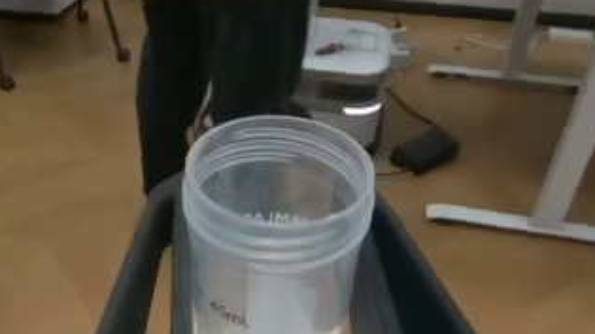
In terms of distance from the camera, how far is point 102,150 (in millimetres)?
1915

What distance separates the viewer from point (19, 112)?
2085mm

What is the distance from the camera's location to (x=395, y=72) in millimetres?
2512

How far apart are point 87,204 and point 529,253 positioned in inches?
46.92

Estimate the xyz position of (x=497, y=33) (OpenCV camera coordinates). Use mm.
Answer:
(892, -598, 2969)

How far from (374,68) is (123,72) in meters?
1.06

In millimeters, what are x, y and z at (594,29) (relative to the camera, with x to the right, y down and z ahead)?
(1334, -617, 3039)

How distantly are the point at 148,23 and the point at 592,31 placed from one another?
240.0 cm

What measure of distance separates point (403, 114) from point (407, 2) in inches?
42.80

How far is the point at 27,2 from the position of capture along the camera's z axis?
278.5 cm

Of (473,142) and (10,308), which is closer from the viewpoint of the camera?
(10,308)

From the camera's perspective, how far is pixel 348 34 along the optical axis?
2051 mm

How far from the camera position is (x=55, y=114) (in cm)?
209.8

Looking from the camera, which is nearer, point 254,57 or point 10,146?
point 254,57

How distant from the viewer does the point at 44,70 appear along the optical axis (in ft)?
7.78

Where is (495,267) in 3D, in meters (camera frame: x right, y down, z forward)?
(0.489, 0.253, 1.582)

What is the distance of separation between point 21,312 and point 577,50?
97.76 inches

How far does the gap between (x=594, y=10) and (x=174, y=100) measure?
2.40 metres

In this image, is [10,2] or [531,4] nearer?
[531,4]

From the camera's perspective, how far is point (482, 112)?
2.29m

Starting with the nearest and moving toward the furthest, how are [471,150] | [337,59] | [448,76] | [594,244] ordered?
[594,244] < [337,59] < [471,150] < [448,76]

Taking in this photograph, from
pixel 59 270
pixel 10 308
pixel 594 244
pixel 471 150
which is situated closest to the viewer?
pixel 10 308

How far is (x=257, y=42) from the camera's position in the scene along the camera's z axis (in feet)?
3.87
